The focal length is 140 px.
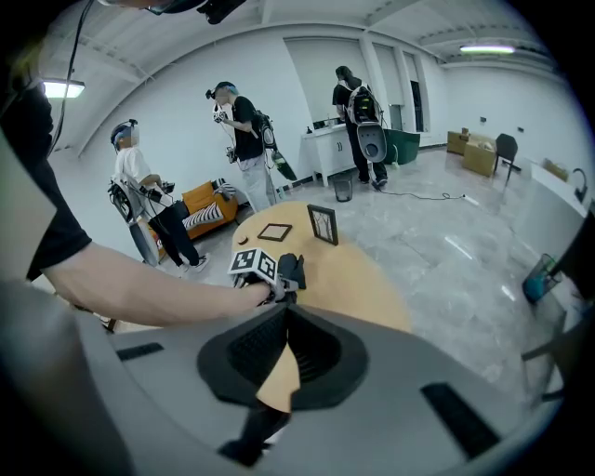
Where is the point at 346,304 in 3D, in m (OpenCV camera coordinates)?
(0.146, 0.178, 0.344)

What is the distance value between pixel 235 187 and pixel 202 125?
3.433 feet

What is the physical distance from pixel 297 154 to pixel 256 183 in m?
1.127

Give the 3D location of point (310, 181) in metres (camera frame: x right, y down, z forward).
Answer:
(0.309, -0.966, 2.286)

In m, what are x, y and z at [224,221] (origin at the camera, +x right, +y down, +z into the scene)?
(-0.876, -0.217, 1.722)

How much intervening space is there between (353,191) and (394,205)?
549 mm

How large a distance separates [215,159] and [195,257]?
56.25 inches

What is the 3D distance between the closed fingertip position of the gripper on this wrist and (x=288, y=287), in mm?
249

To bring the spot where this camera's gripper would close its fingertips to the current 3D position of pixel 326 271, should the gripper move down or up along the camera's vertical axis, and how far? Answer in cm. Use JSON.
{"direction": "down", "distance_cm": 5.5}

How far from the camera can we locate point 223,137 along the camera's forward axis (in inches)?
63.27

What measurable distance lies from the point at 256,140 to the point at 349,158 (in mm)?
1363

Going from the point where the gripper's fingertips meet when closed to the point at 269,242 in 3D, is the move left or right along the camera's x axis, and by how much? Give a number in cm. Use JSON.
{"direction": "left", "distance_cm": 9.9}

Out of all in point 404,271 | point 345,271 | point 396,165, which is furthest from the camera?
point 396,165

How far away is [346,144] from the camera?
166.8 cm

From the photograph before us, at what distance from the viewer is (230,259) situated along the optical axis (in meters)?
1.379

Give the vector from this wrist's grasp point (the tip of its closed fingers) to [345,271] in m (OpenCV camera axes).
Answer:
(0.175, 0.050, 0.312)

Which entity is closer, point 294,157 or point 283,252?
point 283,252

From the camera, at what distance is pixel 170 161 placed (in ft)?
4.989

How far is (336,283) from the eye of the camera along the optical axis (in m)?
0.400

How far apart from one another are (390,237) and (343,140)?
1.484 metres

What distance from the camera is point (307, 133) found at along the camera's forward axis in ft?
5.959

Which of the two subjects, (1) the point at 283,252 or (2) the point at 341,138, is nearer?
(1) the point at 283,252

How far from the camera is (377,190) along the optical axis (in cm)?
149.6

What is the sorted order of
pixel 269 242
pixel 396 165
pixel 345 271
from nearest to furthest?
pixel 345 271 < pixel 269 242 < pixel 396 165

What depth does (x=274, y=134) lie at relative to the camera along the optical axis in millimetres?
1766

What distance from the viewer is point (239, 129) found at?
1038 mm

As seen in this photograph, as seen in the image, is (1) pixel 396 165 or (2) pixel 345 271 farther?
(1) pixel 396 165
